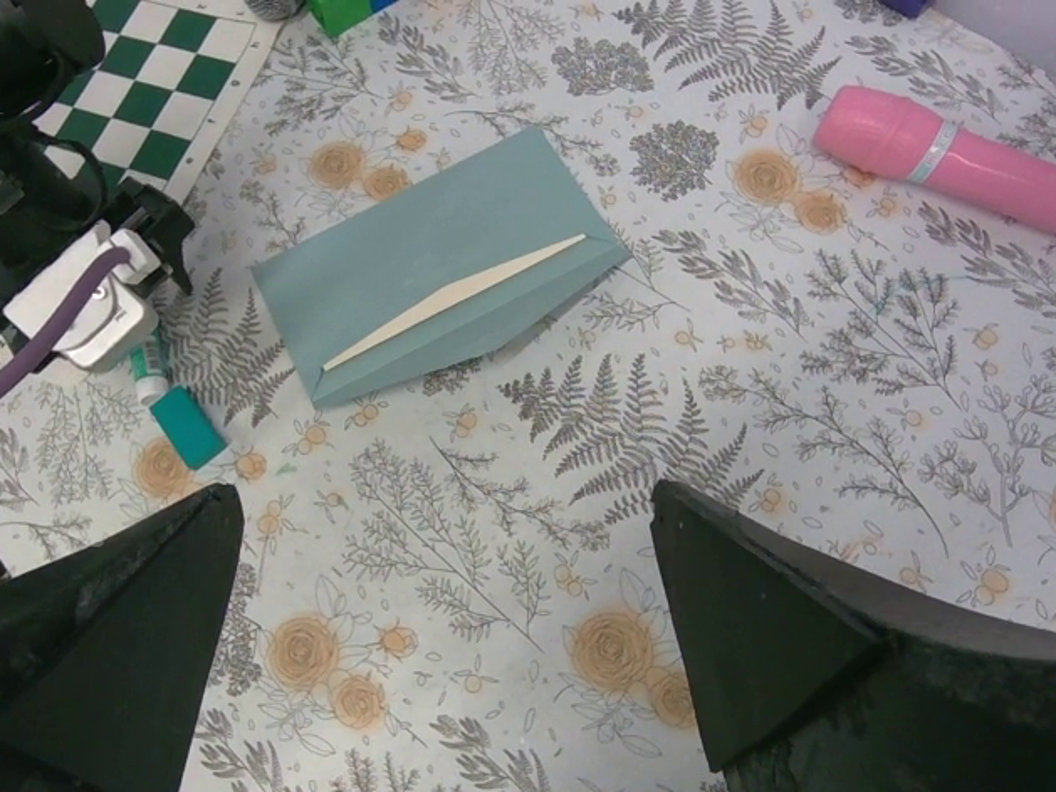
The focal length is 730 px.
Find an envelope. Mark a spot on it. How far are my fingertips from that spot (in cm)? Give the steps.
Where the fingertips would meet: at (444, 500), depth ~ 14.9 cm
Envelope: at (497, 213), depth ~ 48.3 cm
Forward = object depth - fingertip depth = 48.3 - 14.9 = 33.4 cm
Right of the fingertips ~ 3.4 cm
Down from the fingertips ~ -14.9 cm
Straight-line distance = sqrt(forward**2 + right**2 + down**2) = sqrt(33.4**2 + 3.4**2 + (-14.9)**2) = 36.7 cm
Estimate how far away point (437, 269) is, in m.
0.475
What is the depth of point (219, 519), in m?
0.136
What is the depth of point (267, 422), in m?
0.457
